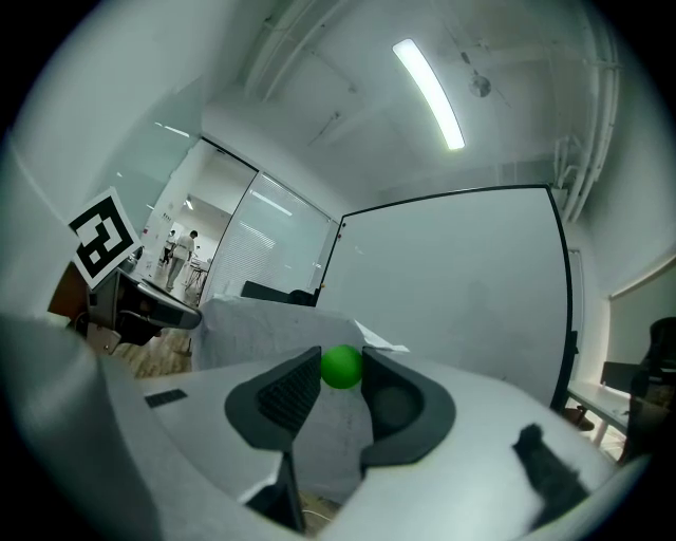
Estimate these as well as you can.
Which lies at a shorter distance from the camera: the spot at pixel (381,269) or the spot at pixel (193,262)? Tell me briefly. The spot at pixel (381,269) is nearer the lens.
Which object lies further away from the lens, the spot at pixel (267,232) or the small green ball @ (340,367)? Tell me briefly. That's the spot at pixel (267,232).
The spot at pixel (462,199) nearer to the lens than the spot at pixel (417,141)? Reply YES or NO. YES.
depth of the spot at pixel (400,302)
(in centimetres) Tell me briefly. 64 cm or so.
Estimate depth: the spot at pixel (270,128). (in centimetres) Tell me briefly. About 181 cm from the camera.
